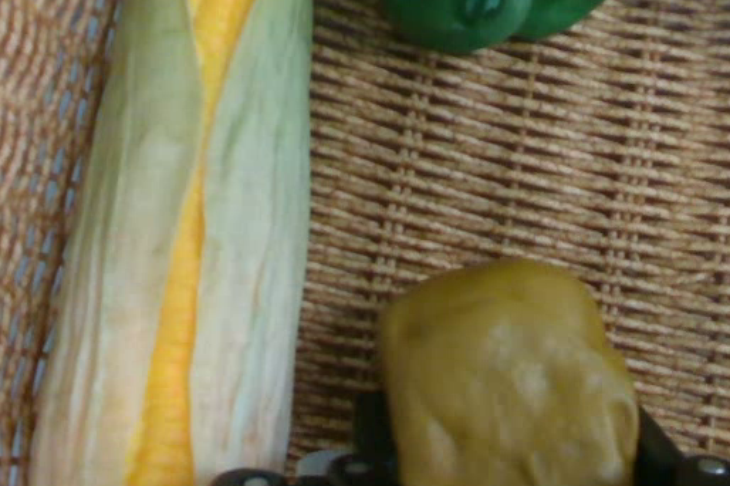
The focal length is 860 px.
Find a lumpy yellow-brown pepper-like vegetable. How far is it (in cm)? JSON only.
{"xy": [514, 414], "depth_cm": 15.3}
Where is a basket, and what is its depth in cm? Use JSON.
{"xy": [628, 151], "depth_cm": 23.3}
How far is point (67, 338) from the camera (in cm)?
17.4
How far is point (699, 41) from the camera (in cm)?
23.9
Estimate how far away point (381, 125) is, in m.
0.234
